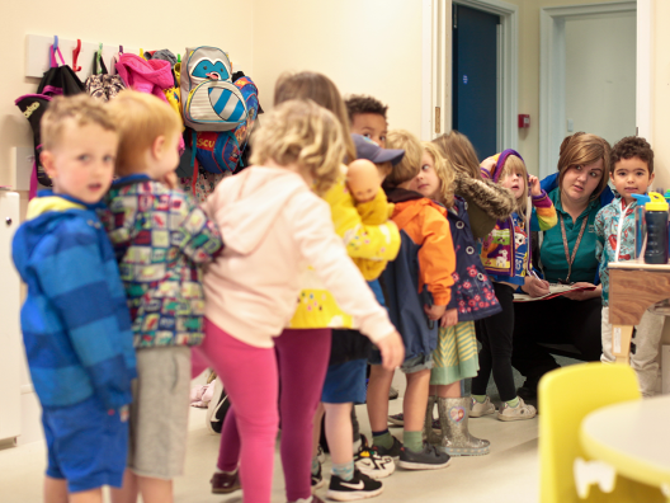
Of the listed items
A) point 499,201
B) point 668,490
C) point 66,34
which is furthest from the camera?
point 66,34

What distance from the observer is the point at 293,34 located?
3.97 metres

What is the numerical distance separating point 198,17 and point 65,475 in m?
2.88

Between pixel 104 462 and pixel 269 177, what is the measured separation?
26.0 inches

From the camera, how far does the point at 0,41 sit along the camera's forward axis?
304 cm

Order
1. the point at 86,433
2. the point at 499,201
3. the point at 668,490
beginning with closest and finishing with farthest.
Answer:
1. the point at 668,490
2. the point at 86,433
3. the point at 499,201

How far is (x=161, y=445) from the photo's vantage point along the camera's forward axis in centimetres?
154

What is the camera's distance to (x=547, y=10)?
17.6ft

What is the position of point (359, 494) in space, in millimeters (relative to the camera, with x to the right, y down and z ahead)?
(71, 694, 2136)

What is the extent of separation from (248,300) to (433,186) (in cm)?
101

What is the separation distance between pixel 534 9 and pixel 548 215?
2947 mm

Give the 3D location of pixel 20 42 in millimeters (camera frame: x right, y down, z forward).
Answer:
(-1271, -846, 3105)

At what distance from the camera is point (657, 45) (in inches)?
110

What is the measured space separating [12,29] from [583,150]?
2375mm

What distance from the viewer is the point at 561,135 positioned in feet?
18.2

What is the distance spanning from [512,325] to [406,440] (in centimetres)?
78

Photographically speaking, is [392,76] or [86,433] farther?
[392,76]

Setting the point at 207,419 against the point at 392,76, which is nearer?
the point at 207,419

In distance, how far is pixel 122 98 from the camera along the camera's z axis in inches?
63.4

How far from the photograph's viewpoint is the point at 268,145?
1.66 m

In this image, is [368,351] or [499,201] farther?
[499,201]

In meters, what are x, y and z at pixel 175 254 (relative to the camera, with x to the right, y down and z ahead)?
(-0.33, 0.01, 1.56)

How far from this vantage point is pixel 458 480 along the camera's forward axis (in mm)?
2292
